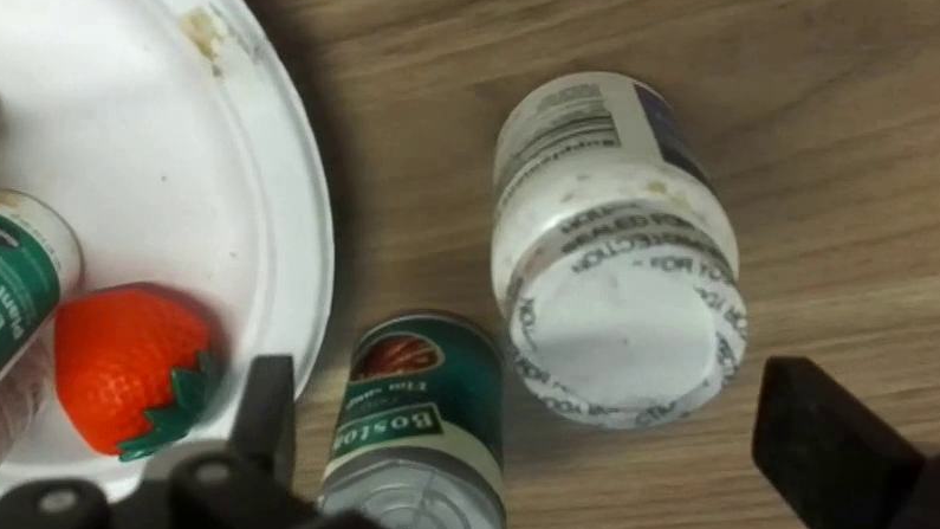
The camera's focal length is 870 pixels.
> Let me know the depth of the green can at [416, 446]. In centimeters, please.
20.0 cm
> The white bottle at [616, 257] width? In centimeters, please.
4.3 cm
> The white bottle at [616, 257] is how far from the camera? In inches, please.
5.6 in
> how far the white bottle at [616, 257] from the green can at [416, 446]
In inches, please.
3.1 in
